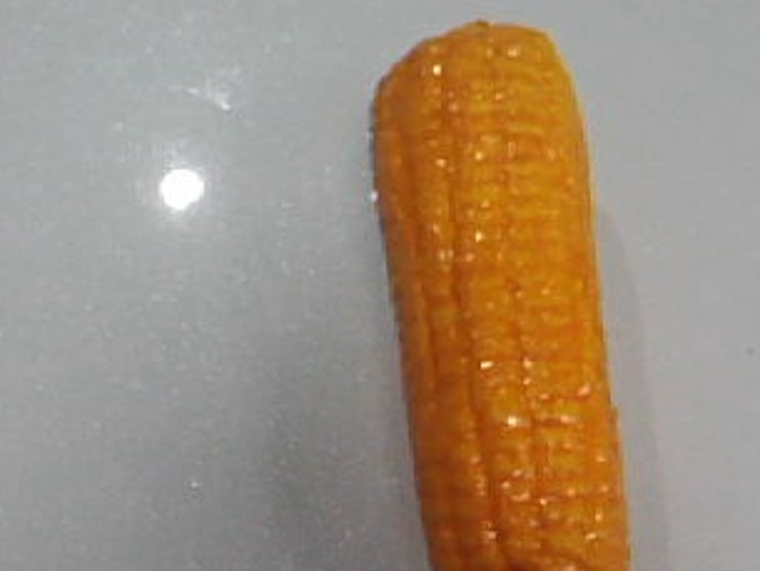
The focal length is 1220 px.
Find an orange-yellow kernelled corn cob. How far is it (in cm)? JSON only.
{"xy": [509, 355], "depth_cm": 21.8}
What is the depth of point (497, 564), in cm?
20.7
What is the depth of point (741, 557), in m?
0.25
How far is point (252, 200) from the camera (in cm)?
28.3
